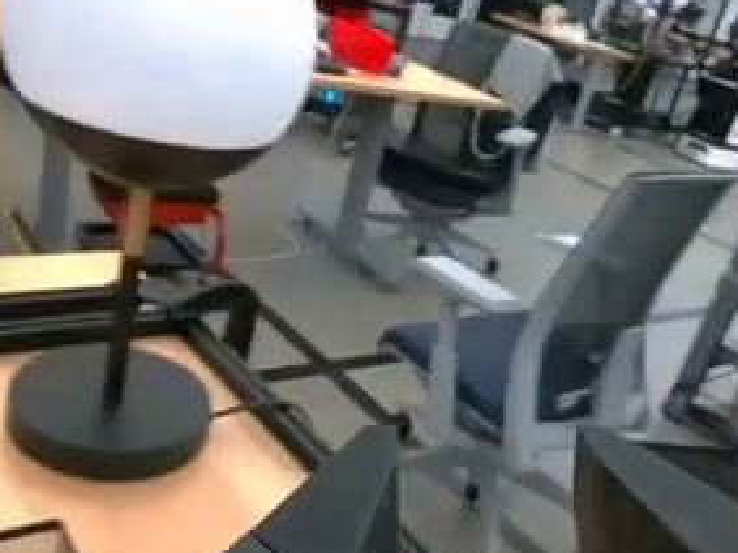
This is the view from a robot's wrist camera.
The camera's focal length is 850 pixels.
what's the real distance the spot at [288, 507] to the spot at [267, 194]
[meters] 3.766m
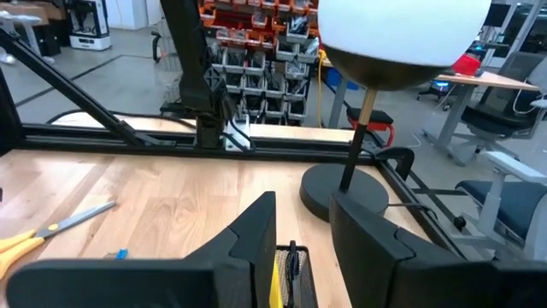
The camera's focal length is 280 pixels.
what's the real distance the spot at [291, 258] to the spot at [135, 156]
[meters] 0.413m
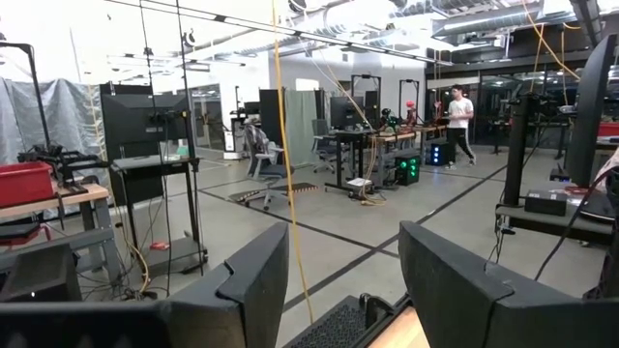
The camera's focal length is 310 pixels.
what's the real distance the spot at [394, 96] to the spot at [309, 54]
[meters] 1.982m
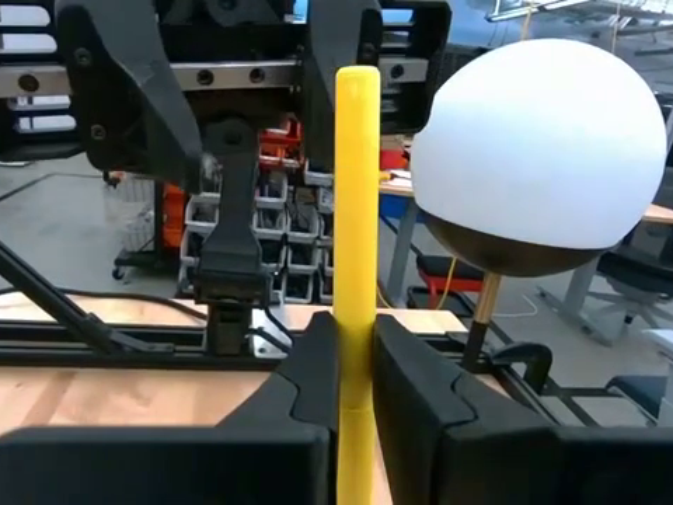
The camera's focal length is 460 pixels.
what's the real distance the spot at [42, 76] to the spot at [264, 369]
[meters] 0.459m
